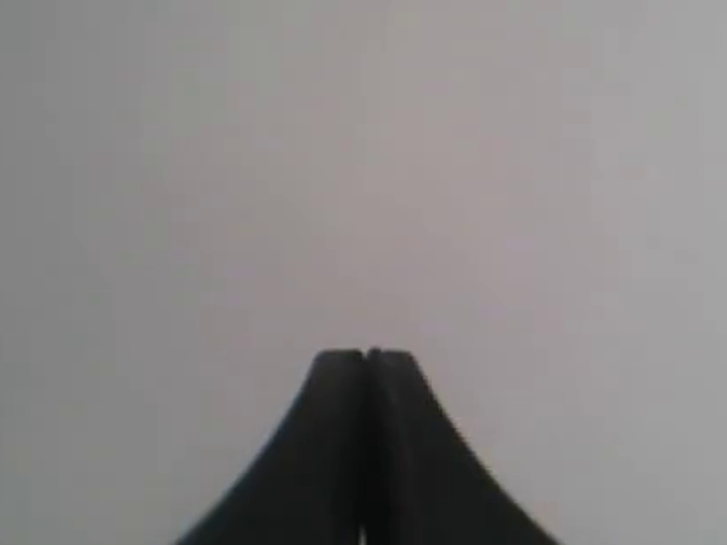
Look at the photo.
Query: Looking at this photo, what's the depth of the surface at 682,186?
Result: 0.368 metres
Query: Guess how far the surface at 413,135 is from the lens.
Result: 0.365 metres
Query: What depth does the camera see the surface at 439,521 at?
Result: 0.078 metres
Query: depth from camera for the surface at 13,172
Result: 0.372 metres
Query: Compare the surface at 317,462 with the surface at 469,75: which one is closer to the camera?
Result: the surface at 317,462
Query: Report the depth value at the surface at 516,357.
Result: 0.370 metres
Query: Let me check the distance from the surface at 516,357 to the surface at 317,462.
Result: 0.291 metres
